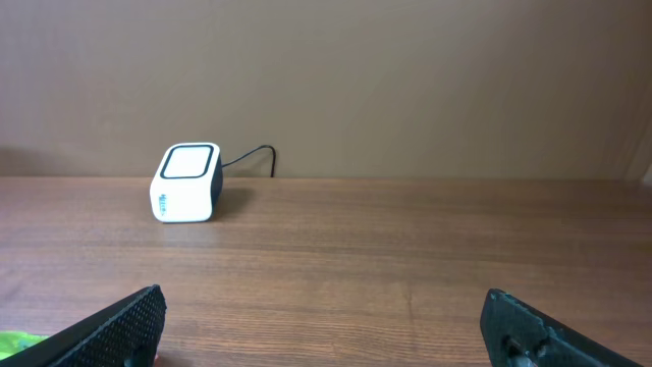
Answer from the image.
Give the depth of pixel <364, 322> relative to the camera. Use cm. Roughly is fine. 32
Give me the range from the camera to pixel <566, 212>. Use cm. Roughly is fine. 50
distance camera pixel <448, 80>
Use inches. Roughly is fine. 22
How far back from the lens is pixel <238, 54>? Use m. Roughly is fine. 0.56
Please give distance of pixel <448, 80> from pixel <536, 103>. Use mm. 159
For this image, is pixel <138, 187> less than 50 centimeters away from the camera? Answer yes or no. no
